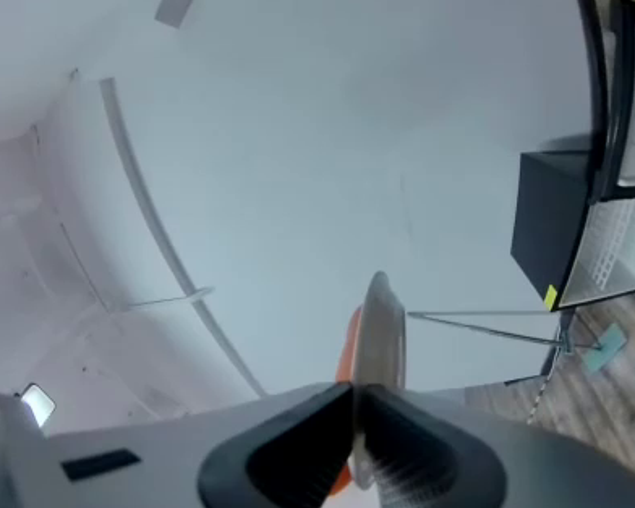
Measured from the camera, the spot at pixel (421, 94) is 669 millimeters away.
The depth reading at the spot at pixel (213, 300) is 1368 millimeters.
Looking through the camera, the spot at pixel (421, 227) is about 887 millimeters away.
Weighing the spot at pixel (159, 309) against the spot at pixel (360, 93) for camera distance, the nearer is the spot at pixel (360, 93).
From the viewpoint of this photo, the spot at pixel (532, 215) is 613 millimeters away.
